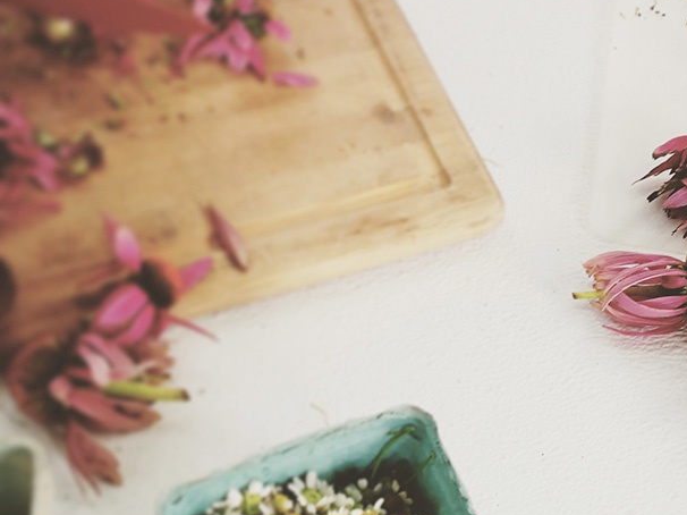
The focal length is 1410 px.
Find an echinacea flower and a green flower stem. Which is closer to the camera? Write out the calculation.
Echinacea flower: pixel (654, 290), depth ≈ 49.7 cm
Green flower stem: pixel (144, 391), depth ≈ 44.2 cm
Compare the depths: 44.2 < 49.7
Closer to the camera: green flower stem
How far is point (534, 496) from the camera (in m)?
0.480
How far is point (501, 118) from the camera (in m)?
0.556
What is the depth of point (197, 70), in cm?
44.8
